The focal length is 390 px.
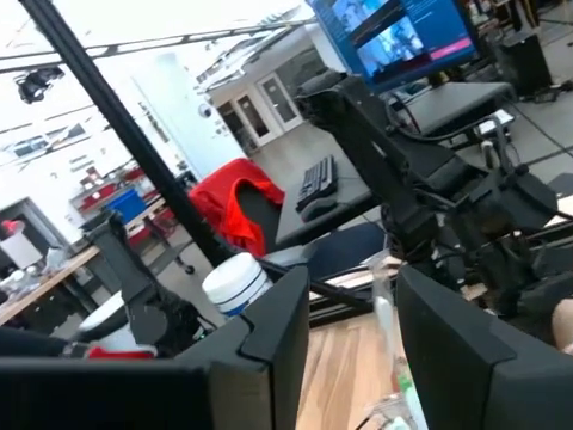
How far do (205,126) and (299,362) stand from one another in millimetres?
4723

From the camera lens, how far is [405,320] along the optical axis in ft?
0.298

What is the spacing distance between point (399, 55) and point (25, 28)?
11.518 feet

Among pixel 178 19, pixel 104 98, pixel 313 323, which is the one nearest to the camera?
pixel 104 98

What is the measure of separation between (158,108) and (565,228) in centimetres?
433.0

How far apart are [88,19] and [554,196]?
428.5cm

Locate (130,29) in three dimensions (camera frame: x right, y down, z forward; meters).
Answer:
(-1.523, -1.826, 3.921)

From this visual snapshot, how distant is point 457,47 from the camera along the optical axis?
2.819 ft

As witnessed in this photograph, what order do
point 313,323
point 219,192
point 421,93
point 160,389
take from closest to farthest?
point 160,389 < point 313,323 < point 421,93 < point 219,192

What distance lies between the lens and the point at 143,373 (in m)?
0.037

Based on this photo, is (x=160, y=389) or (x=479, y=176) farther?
(x=479, y=176)

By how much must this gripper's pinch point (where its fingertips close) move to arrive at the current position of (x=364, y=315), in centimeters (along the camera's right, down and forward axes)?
(12.9, 17.1, 61.0)

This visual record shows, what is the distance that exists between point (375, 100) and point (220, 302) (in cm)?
41.4

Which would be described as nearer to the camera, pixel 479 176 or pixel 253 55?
pixel 479 176

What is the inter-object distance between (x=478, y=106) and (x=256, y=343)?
1118 mm

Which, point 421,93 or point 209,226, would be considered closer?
point 209,226

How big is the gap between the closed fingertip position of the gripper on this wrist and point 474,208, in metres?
0.378

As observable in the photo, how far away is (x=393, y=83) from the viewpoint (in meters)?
1.209

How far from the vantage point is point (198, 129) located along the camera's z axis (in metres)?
4.548

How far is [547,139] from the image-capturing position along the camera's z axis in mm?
2703

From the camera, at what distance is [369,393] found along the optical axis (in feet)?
1.818

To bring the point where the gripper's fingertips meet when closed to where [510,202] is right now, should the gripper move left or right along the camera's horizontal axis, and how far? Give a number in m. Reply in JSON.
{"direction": "right", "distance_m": 0.212}

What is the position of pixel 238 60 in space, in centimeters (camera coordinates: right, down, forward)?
(-61.2, -198.9, 504.3)

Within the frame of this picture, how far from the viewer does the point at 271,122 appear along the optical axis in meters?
5.235

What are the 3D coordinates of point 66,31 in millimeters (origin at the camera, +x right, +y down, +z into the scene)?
(-361, -302, 664)

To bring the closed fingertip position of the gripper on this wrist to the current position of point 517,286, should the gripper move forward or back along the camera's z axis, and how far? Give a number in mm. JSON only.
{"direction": "forward", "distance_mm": 313}

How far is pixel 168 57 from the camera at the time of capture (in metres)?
4.410
